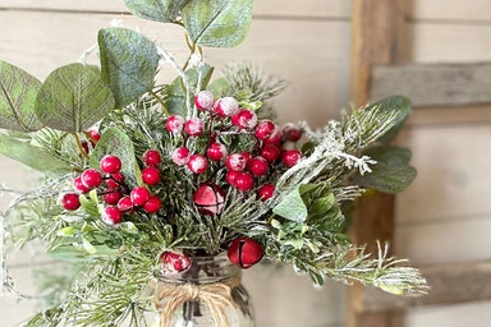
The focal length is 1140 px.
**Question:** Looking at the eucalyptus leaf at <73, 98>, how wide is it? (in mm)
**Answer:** The eucalyptus leaf at <73, 98> has a width of 58 millimeters.

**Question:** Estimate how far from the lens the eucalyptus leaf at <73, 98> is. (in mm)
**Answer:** Seen from the camera, the eucalyptus leaf at <73, 98> lies at a depth of 849 millimeters.

